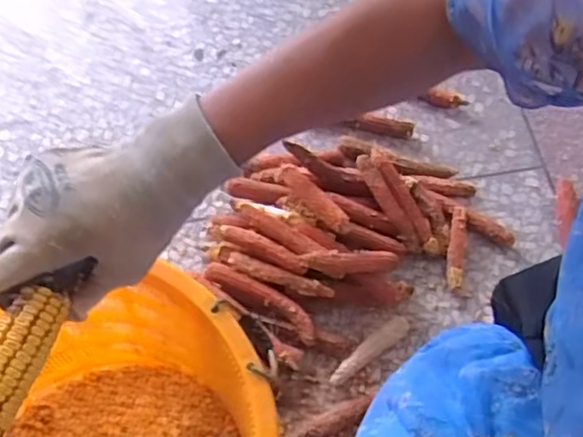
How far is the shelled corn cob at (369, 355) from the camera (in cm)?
94.3
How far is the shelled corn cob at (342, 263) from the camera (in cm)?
92.2
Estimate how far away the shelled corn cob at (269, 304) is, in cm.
95.2
